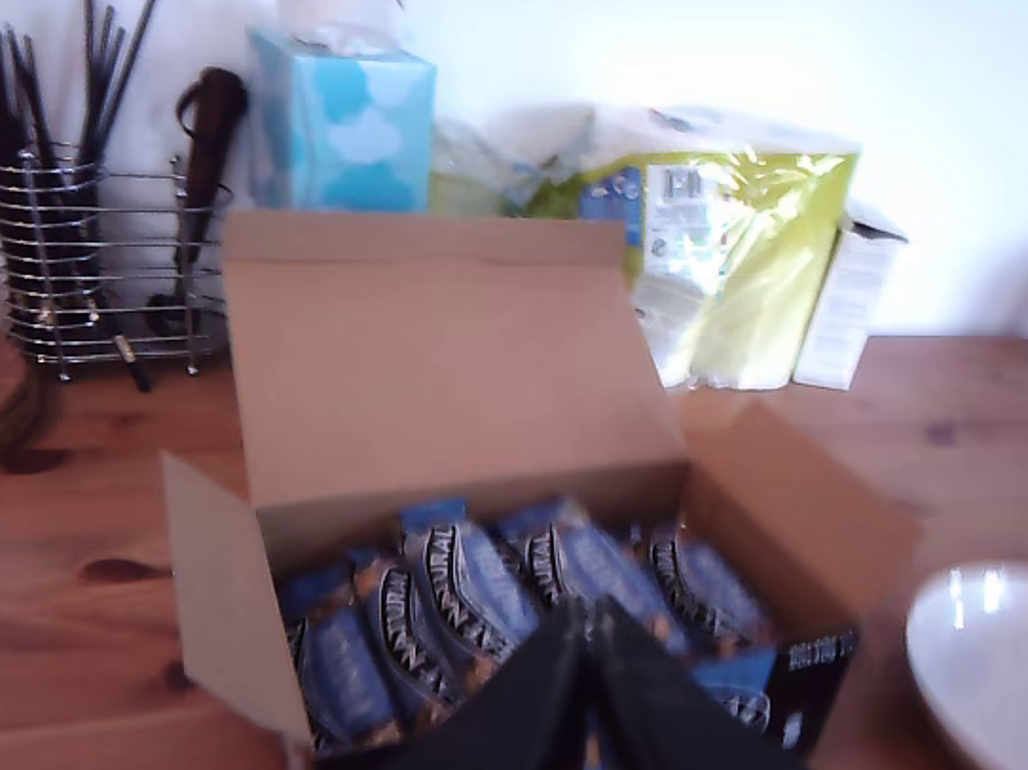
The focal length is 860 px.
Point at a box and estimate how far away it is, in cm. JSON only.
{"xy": [344, 124], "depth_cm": 55.7}
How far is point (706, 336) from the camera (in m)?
0.768
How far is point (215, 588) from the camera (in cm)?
29.1
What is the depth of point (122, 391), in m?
0.599
